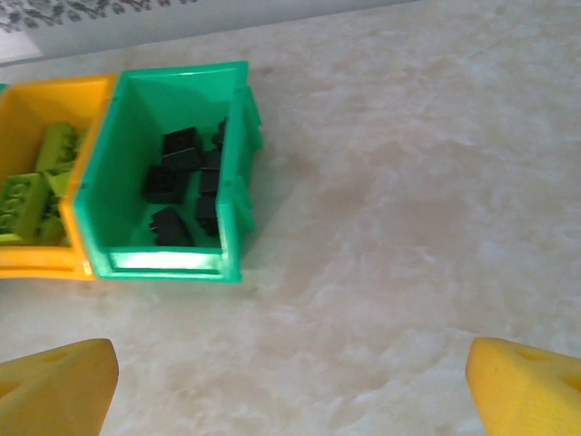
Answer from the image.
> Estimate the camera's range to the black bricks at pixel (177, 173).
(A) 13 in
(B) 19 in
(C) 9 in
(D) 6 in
A
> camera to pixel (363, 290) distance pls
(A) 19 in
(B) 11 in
B
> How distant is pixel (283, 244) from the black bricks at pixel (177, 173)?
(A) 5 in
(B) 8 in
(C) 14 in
A
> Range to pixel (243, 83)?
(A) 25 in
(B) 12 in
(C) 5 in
B
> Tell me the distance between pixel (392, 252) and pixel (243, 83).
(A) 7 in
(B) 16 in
A
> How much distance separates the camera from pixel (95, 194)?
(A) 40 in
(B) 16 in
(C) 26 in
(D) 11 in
D
